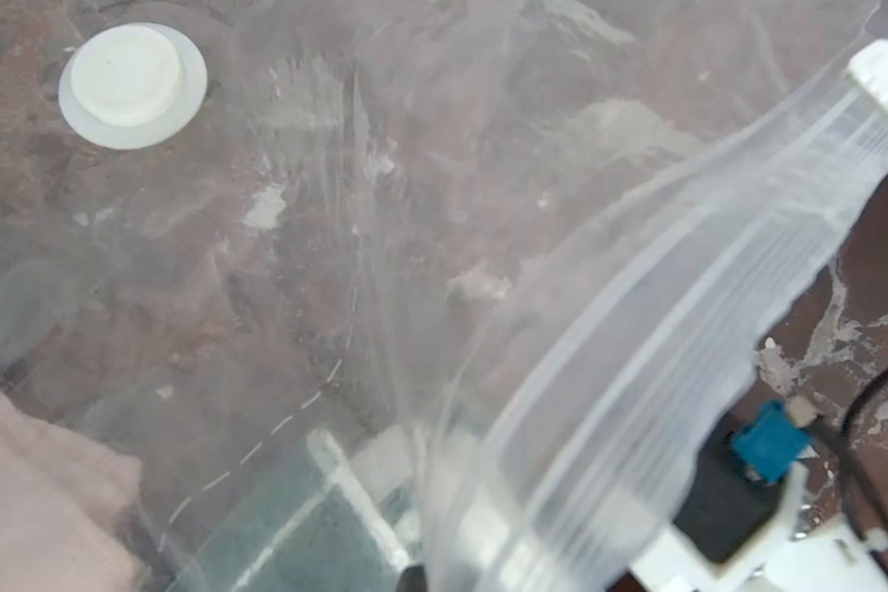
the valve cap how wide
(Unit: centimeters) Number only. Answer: 5.9
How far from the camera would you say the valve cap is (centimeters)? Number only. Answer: 23.6
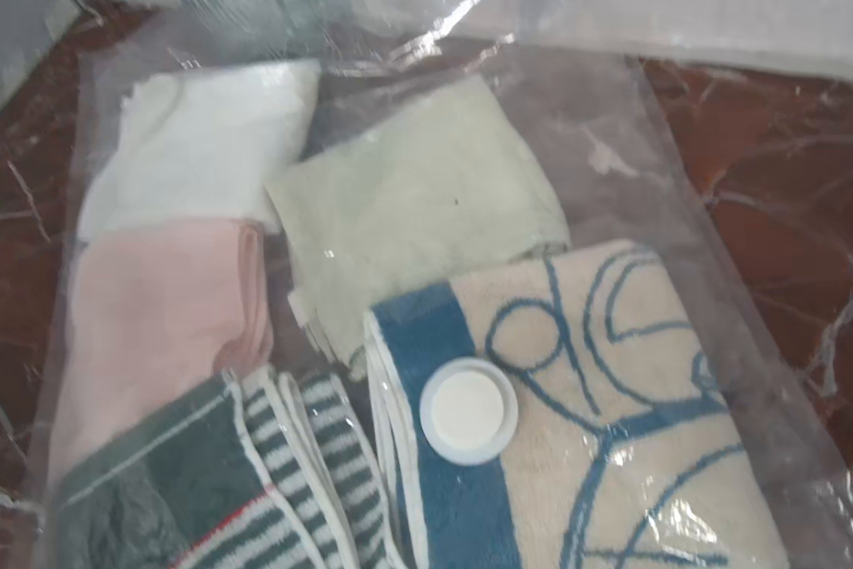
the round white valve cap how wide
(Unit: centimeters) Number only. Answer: 5.7
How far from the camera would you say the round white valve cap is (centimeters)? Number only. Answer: 28.9
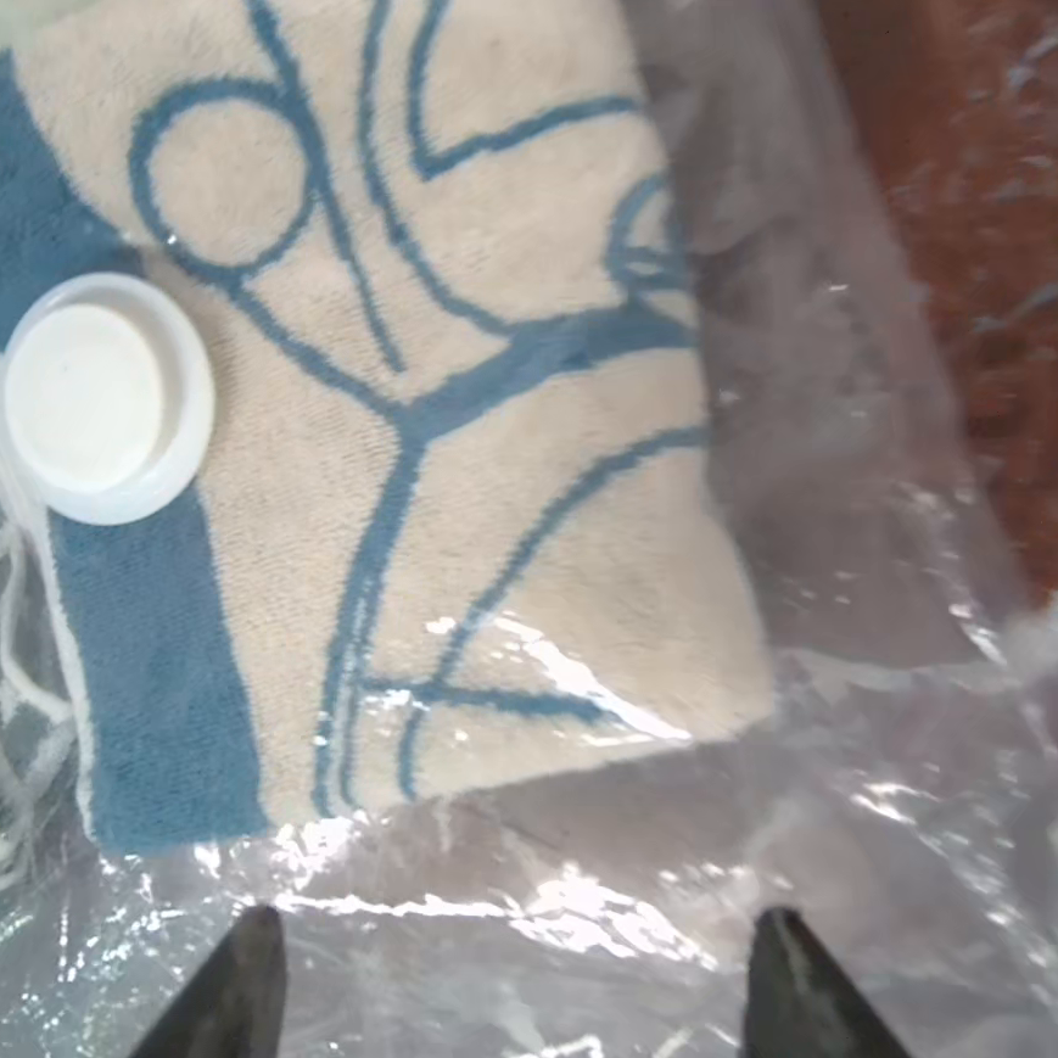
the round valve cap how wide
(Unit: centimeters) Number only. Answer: 4.2
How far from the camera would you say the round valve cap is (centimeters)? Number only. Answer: 15.6
